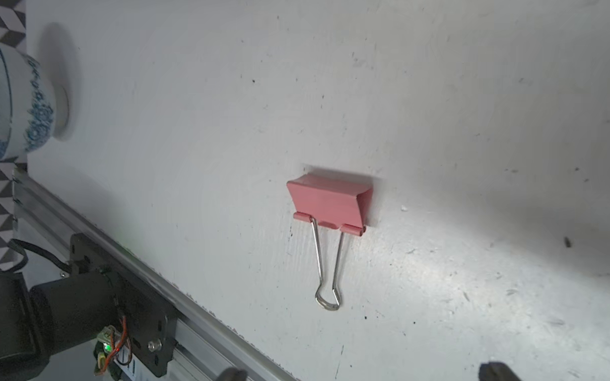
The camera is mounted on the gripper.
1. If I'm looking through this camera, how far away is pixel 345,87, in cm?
19.1 centimeters
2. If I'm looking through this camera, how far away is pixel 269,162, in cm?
22.9 centimeters
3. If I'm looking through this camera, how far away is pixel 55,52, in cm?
39.7 centimeters
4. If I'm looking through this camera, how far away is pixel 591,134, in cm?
13.0 centimeters
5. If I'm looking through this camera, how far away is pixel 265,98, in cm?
22.4 centimeters
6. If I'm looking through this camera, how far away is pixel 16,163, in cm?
50.0 centimeters
